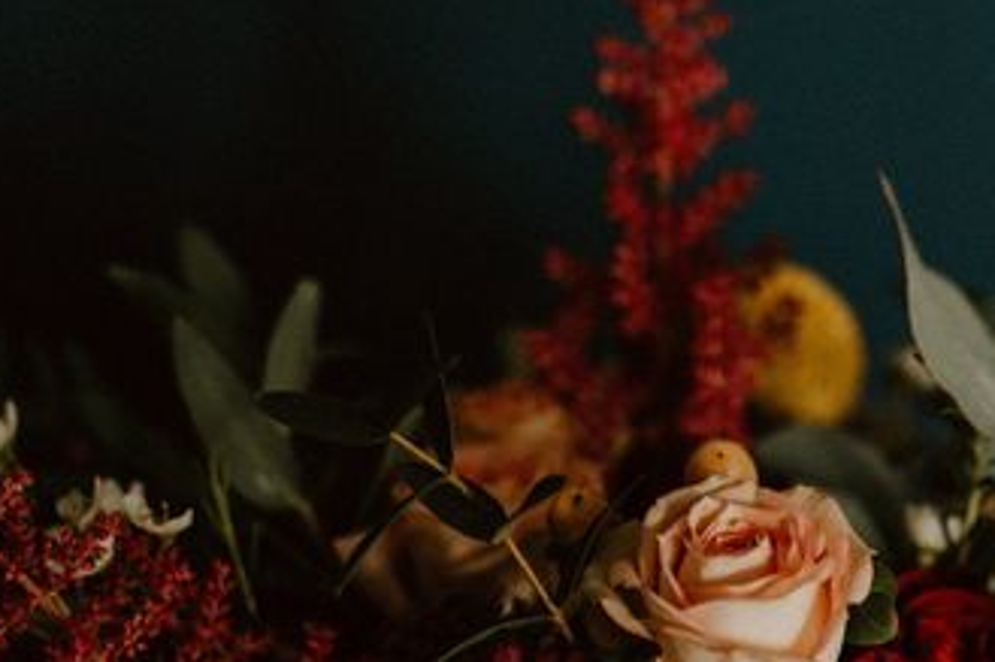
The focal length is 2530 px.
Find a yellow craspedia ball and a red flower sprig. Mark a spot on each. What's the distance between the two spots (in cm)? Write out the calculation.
Yellow craspedia ball: pixel (805, 346), depth ≈ 51.3 cm
Red flower sprig: pixel (660, 207), depth ≈ 46.7 cm
Difference in the image plane ≈ 4.3 cm
Depth difference = 51.3 - 46.7 = 4.6 cm
Total distance = √(difference in the image plane² + depth difference²) = √(4.3² + 4.6²) = 6.3 cm
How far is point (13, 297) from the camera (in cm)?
57.7
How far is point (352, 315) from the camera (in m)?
0.595
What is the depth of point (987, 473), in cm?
44.4
